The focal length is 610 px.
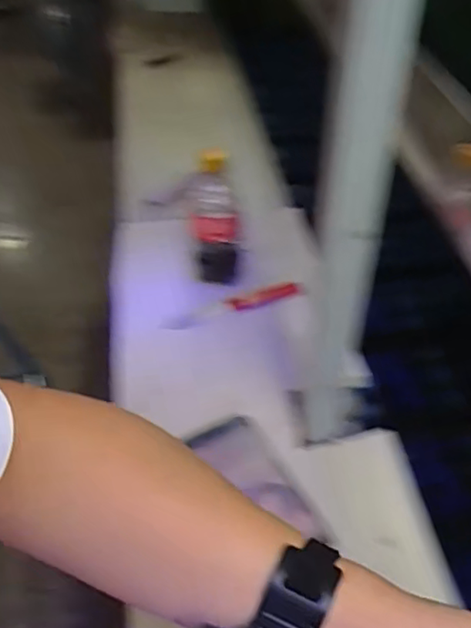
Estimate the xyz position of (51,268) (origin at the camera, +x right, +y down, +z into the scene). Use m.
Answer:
(-0.568, -0.138, 1.987)

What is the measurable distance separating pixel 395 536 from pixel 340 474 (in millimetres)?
70

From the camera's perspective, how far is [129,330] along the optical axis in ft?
2.210

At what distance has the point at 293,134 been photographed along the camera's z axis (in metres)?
1.148

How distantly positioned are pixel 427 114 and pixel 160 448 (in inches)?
17.58

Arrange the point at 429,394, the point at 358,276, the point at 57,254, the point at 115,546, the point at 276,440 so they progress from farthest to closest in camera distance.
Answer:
the point at 57,254 > the point at 429,394 > the point at 276,440 > the point at 358,276 > the point at 115,546

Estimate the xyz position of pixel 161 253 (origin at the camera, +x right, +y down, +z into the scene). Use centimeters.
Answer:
(-9.0, -7.3, 77.4)

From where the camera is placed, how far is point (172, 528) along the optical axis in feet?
1.118

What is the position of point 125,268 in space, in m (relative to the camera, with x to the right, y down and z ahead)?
(-0.129, -0.053, 0.745)

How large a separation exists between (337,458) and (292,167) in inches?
26.39

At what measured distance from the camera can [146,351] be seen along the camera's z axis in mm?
660

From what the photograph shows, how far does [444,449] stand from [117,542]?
437mm

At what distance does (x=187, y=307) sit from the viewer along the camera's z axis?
712 mm

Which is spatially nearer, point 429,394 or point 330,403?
point 330,403

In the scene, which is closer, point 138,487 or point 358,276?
point 138,487

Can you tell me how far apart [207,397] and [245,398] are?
0.127ft

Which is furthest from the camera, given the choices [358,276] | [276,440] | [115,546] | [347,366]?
[347,366]

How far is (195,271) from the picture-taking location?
75.0 cm

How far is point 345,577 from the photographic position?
0.333 metres

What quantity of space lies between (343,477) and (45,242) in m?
1.702

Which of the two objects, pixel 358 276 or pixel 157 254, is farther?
pixel 157 254

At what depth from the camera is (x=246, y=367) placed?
2.125ft

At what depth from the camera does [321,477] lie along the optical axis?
1.759ft
